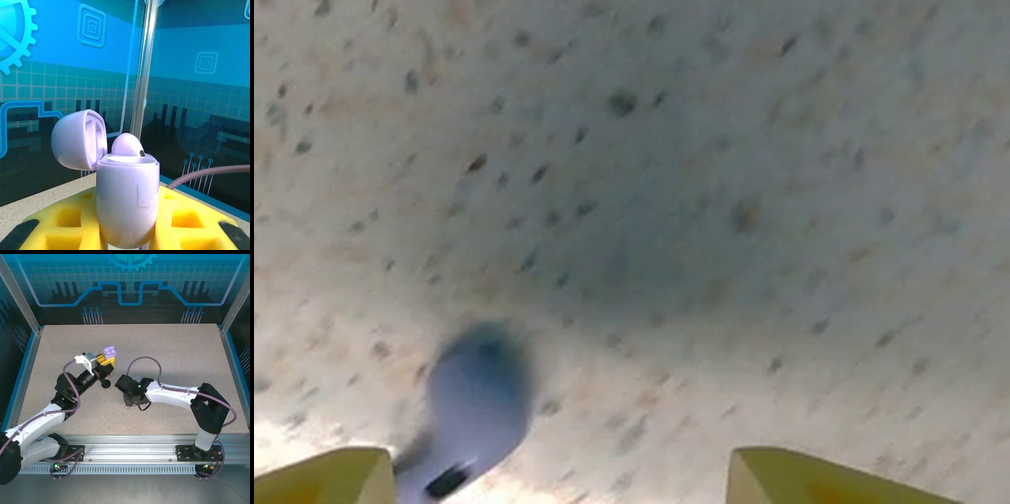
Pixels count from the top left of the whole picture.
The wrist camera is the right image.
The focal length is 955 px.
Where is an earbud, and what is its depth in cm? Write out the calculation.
Position in the image: (474, 403)
Opposite edges: (439, 503), (505, 333)
Apparent size = sqrt((505 - 439)^2 + (503 - 333)^2) = 182 px
Actual size: about 2.7 cm
Distance = focal length * actual size / apparent size = 955 * 2.7 / 182 = 14.2 cm
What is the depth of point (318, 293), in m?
0.143
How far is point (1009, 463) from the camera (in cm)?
14.0
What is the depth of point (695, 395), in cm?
14.2
